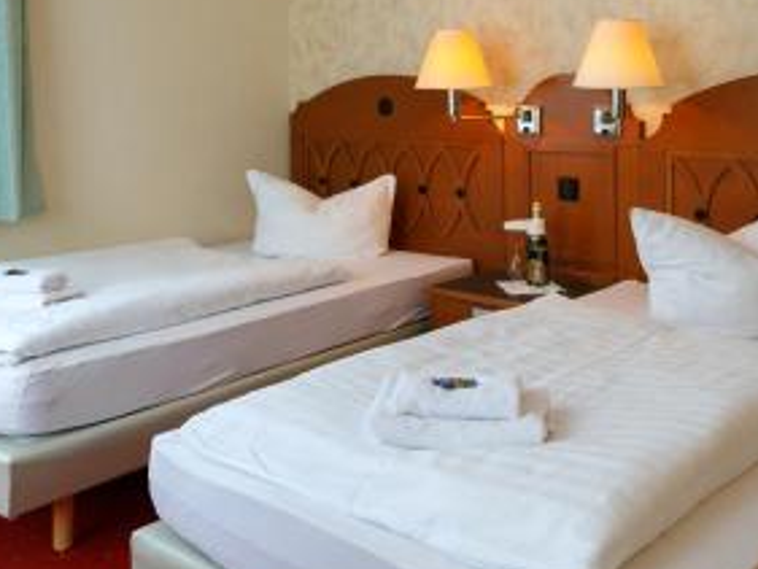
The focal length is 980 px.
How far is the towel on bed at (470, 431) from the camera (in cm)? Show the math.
Endpoints: (366, 416), (550, 422)
Physical size ≈ 34.7 cm
Size in the image = √((550 - 366)² + (422 - 416)²) = 184 px
Depth = focal length · physical size / size in the image = 980 · 34.7 / 184 = 184.8 cm
